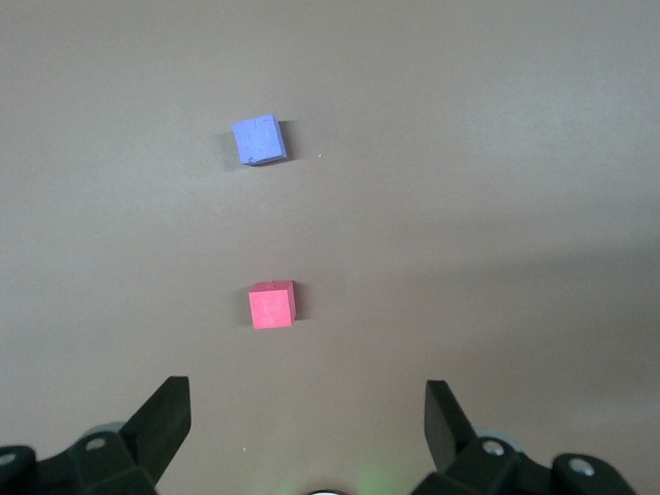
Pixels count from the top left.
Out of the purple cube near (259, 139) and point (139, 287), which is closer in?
the purple cube near (259, 139)
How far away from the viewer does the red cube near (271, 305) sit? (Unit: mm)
614mm
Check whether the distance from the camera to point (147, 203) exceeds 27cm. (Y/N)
Y
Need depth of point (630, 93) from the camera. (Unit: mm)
609mm
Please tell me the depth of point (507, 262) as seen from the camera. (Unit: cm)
65.5cm
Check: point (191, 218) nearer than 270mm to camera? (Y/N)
N
